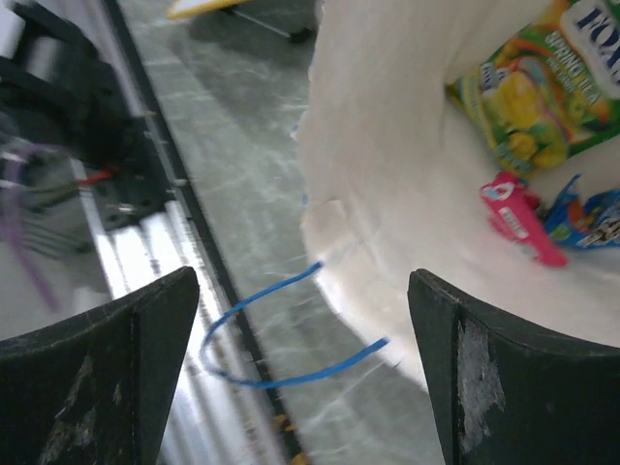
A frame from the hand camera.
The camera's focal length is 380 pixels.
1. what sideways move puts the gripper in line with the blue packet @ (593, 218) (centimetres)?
right 24.1 centimetres
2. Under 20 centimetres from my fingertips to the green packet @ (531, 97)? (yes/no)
no
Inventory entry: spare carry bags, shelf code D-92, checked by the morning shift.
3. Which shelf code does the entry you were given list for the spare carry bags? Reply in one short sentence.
The spare carry bags are listed under shelf code D-92.
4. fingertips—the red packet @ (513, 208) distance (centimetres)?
25.0 centimetres
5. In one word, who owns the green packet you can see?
Unknown
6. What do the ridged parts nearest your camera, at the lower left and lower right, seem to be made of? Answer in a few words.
Black plastic or rubber
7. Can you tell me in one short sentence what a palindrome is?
A palindrome is a word or phrase that reads the same forwards and backwards.
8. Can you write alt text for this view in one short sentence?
A robot's black gripper fingers reach toward a pale bag with a blue loop and colourful packets inside.
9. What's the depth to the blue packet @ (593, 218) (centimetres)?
32.5 centimetres
